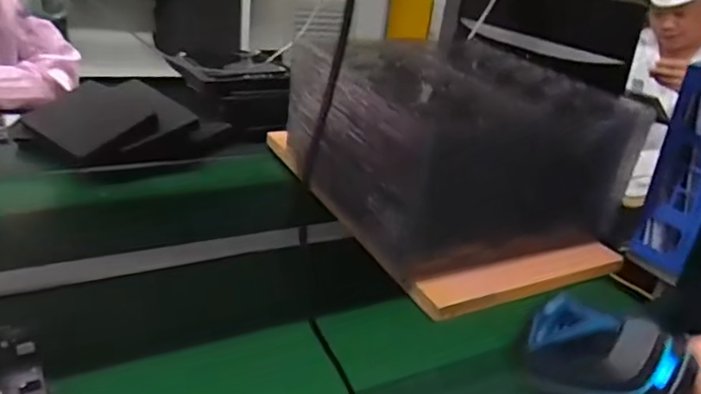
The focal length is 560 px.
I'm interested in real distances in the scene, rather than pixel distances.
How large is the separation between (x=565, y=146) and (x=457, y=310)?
0.307 m

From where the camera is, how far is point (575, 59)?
3.510 feet

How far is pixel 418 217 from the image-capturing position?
2.263 feet

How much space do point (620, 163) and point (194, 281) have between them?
25.43 inches

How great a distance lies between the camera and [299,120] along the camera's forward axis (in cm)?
96.8

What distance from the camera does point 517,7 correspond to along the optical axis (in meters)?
1.113

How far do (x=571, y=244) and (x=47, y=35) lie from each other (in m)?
1.178

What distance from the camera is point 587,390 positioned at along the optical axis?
30.2cm

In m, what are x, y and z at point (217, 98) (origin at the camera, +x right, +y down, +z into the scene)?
(-0.273, -0.201, 1.143)

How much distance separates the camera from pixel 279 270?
76.1 cm

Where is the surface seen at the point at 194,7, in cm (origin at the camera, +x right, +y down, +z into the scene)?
(-55.2, -67.1, 197.4)

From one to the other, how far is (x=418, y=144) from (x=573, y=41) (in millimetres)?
573

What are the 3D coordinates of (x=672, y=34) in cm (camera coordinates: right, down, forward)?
(86.2, -43.4, 149.4)

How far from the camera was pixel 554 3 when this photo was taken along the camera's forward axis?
1055mm

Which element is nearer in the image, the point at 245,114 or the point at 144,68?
the point at 245,114

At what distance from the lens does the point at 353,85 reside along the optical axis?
30.46 inches

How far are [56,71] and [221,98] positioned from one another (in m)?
0.416

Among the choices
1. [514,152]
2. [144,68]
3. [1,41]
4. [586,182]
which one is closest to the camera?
[514,152]

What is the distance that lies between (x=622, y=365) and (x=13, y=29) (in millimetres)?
1316

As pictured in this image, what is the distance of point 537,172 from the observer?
0.802 m

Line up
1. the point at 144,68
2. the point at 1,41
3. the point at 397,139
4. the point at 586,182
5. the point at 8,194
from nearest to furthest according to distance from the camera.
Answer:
the point at 397,139 → the point at 586,182 → the point at 8,194 → the point at 1,41 → the point at 144,68

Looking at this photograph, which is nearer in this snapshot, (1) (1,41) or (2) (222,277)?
(2) (222,277)

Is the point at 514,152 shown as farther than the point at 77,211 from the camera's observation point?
No
